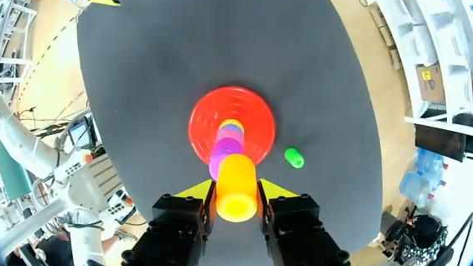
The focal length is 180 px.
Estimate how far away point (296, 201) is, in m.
0.08
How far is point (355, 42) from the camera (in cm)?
104.4
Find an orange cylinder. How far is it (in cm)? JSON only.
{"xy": [236, 203], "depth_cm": 9.6}
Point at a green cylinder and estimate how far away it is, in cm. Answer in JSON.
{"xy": [292, 156], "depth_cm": 33.4}
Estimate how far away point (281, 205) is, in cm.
8.0
